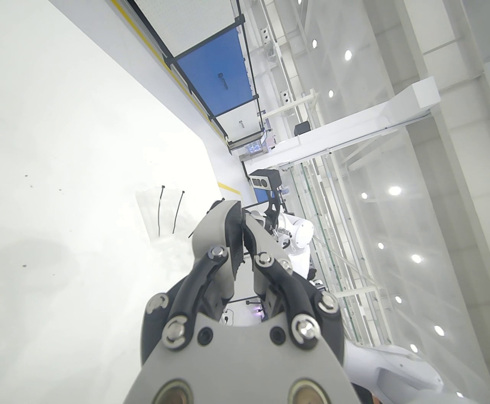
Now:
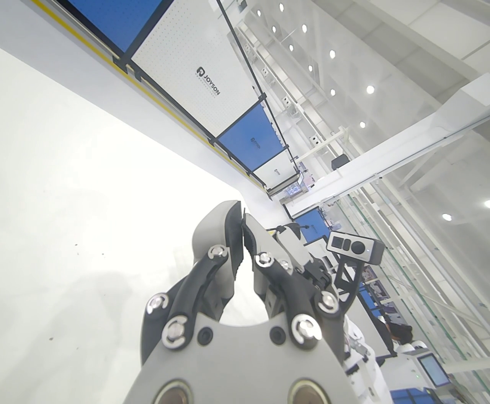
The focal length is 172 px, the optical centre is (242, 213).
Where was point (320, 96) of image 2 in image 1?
[302, 43]
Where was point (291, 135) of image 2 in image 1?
[263, 83]
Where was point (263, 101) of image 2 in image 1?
[240, 26]
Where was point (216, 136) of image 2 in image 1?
[174, 55]
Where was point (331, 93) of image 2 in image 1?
[313, 45]
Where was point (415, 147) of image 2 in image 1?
[363, 129]
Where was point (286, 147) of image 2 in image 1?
[256, 97]
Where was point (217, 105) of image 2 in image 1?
[182, 11]
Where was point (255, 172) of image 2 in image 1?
[217, 118]
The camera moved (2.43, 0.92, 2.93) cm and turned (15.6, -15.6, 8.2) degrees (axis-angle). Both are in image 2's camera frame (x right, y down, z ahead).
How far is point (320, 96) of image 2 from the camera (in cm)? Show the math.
Same point in image 1: (302, 43)
Lens distortion: small
Corrected for the turn = (302, 43) rotated by (-15.6, 15.6, -8.2) degrees = (321, 97)
Shift in x = 321 - 320 = 1 px, too small to triangulate
Estimated depth ≈ 502.0 cm
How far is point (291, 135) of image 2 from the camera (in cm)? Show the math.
Same point in image 1: (263, 83)
Lens distortion: small
Corrected for the turn = (263, 83) rotated by (-15.6, 15.6, -8.2) degrees = (292, 136)
Shift in x = 292 - 291 = 1 px, too small to triangulate
Estimated depth ≈ 511.7 cm
